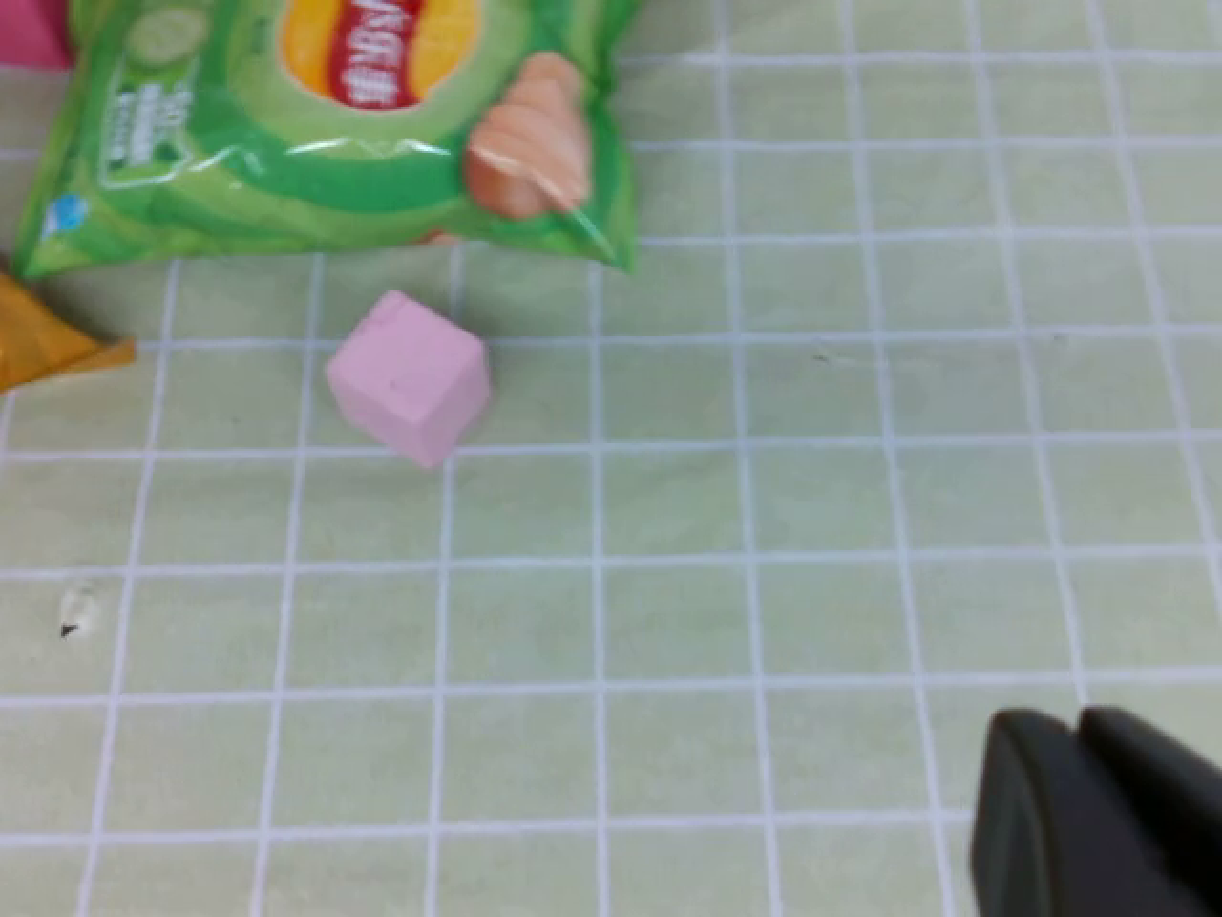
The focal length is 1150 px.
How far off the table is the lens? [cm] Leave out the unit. 35
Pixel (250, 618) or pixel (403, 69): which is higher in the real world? pixel (403, 69)
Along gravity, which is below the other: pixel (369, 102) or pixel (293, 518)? pixel (293, 518)
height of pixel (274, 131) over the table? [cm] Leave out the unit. 5
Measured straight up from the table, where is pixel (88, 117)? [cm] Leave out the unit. 4
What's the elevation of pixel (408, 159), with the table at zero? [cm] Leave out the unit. 5
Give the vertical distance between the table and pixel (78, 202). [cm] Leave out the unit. 4
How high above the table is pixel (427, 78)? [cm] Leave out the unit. 6
